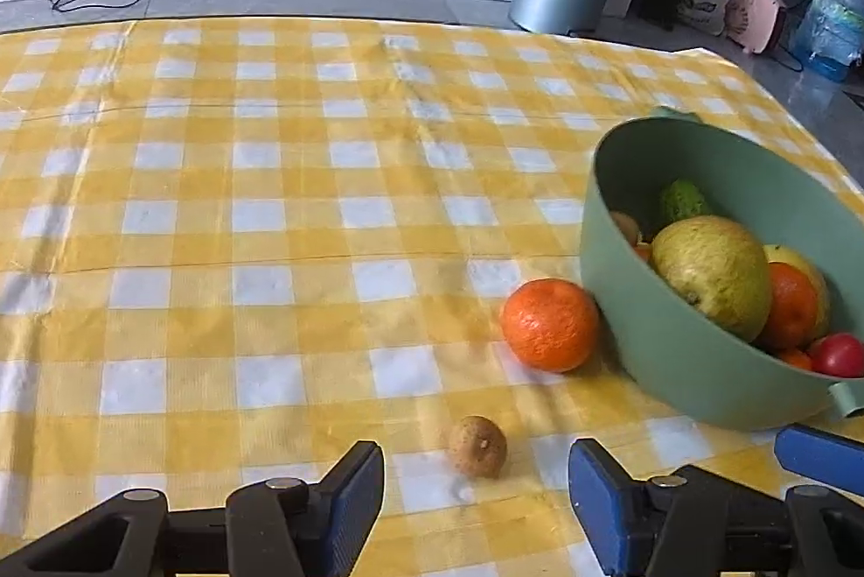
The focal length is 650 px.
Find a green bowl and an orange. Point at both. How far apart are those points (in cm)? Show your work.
Green bowl: pixel (673, 352), depth ≈ 27.0 cm
Orange: pixel (547, 317), depth ≈ 29.1 cm
Difference across the image ≈ 5.4 cm
Depth difference = 29.1 - 27.0 = 2.1 cm
Straight-line distance = √(difference across the image² + depth difference²) = √(5.4² + 2.1²) = 5.8 cm
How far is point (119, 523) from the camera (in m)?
0.082
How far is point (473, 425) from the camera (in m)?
0.259
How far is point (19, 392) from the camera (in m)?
0.233
